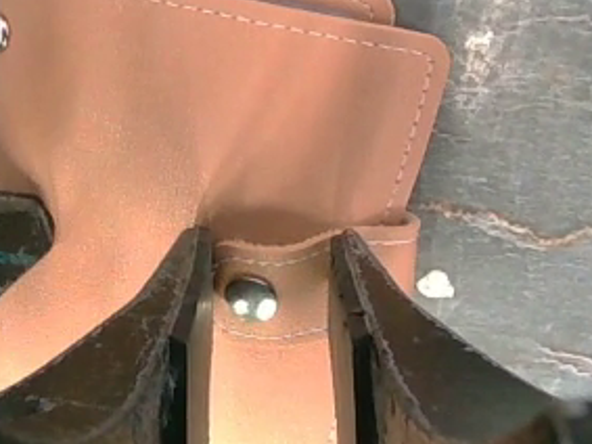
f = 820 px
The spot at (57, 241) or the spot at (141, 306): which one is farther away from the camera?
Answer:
The spot at (57, 241)
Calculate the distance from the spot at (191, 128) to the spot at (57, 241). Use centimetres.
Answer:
Approximately 3.7cm
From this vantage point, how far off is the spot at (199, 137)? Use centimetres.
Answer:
Approximately 14.4cm
